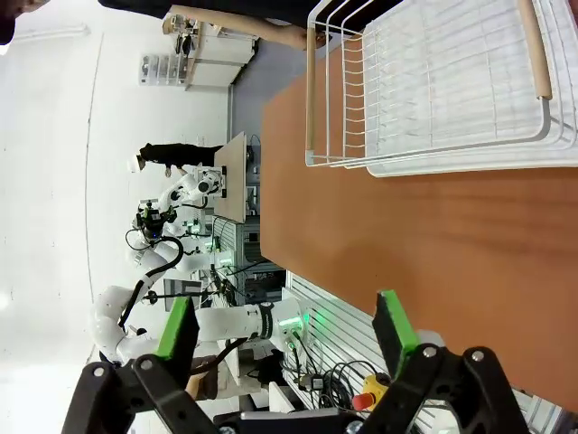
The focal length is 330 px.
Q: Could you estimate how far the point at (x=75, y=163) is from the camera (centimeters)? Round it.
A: 337 centimetres
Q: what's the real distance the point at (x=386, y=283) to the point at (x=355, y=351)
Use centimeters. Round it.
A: 35 centimetres
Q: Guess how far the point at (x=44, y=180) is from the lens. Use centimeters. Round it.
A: 320 centimetres
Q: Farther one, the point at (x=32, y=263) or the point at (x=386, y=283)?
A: The point at (x=32, y=263)
